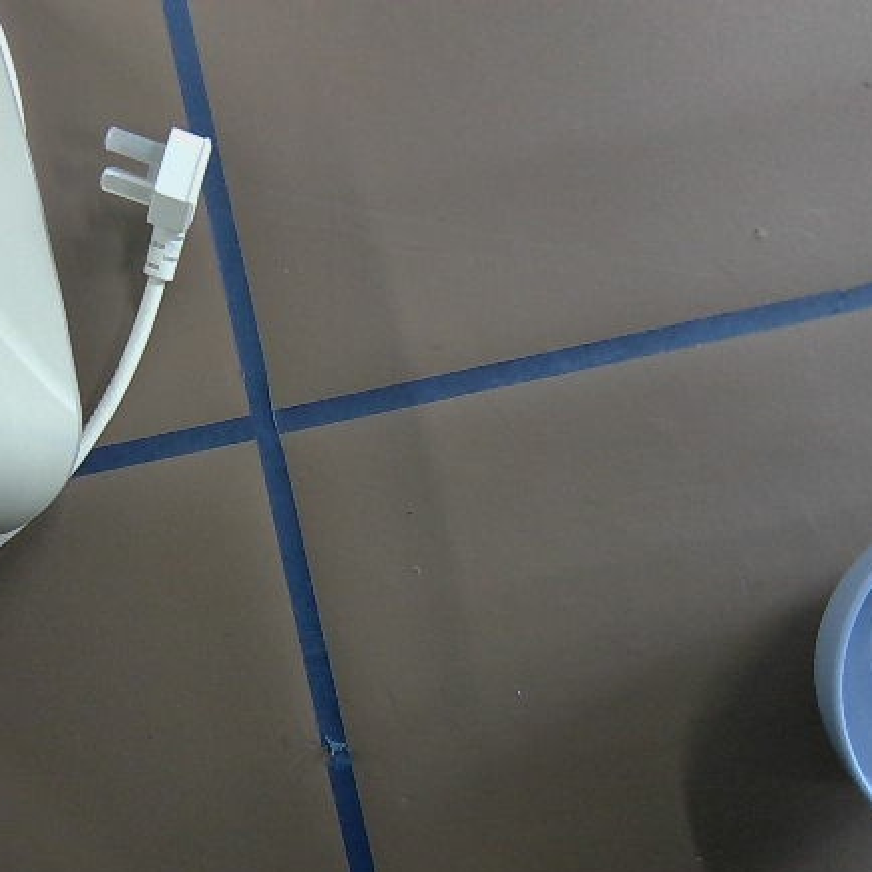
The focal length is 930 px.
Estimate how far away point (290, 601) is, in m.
0.376
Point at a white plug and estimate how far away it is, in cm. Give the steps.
Pixel: (177, 161)
Edges: (101, 185), (194, 211)
Size in the image = sqrt((194 - 101)^2 + (211 - 185)^2) = 97 px
Real size: about 3.7 cm
Depth = focal length * real size / size in the image = 930 * 3.7 / 97 = 35.5 cm
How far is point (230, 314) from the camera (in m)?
0.373
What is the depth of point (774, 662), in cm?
37.4
